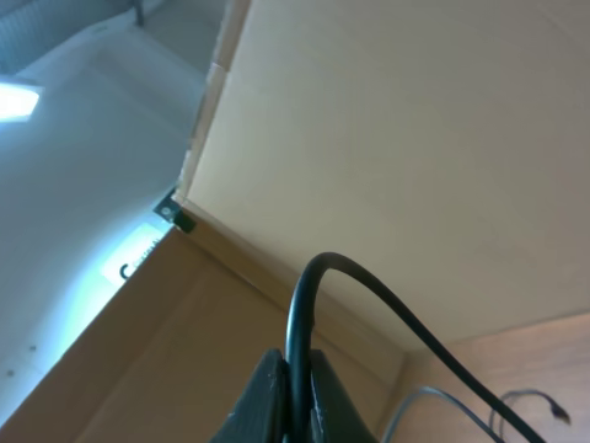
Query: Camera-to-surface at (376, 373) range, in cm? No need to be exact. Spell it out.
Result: one hundred eight centimetres
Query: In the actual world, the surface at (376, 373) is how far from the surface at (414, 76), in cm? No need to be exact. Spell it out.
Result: eighty-two centimetres
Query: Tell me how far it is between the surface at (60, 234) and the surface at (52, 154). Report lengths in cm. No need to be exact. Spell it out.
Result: fifty-three centimetres
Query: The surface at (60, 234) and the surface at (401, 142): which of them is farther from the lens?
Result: the surface at (60, 234)
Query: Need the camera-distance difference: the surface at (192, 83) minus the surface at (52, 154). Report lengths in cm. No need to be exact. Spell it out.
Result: forty-seven centimetres
